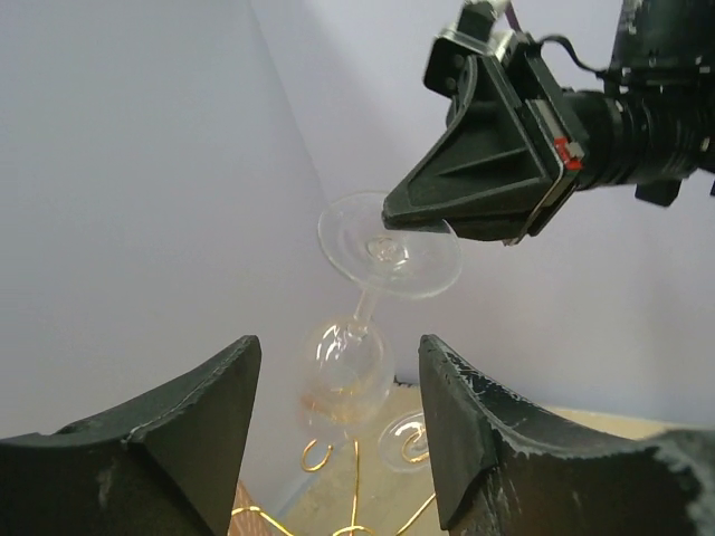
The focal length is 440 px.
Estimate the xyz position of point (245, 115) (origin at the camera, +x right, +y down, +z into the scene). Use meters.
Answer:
(-0.225, -0.298, 0.826)

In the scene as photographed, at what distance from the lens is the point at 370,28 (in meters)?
0.739

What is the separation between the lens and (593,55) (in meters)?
0.585

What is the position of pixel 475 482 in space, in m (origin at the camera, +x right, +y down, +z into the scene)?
(0.021, 0.039, 0.079)

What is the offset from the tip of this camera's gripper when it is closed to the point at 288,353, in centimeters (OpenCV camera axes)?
(-14.1, 13.9, 72.5)

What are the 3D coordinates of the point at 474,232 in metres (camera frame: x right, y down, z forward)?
(0.060, -0.021, 0.237)

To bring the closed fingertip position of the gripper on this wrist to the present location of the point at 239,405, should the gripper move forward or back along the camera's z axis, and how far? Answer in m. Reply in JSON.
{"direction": "back", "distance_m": 0.028}

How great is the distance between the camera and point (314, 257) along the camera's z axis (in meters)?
0.939

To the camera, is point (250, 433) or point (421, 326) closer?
point (250, 433)

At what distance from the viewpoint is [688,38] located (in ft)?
0.753

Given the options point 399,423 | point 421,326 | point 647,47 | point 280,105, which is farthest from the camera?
point 421,326

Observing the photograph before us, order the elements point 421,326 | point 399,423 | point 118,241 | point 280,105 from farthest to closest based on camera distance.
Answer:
point 421,326 → point 280,105 → point 118,241 → point 399,423

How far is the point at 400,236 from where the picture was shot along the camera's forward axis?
0.681 feet

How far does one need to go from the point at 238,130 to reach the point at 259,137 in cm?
4.7

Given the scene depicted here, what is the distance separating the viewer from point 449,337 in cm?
93.5

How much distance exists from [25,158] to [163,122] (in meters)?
0.207

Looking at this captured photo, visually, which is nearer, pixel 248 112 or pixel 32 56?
pixel 32 56

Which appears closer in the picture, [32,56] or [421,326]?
[32,56]

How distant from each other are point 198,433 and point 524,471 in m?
0.064

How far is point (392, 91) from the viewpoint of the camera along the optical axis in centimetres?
77.0

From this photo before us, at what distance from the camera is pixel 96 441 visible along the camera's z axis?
6.2cm

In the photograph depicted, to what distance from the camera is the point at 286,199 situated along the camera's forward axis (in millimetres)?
890

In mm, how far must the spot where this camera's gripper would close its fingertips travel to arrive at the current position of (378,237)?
69

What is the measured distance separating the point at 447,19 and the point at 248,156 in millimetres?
421

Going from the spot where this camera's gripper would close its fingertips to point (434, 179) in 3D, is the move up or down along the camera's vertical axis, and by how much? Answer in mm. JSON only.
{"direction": "up", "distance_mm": 72}

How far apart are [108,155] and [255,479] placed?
1.989 feet

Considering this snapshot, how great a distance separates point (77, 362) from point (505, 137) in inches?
25.01
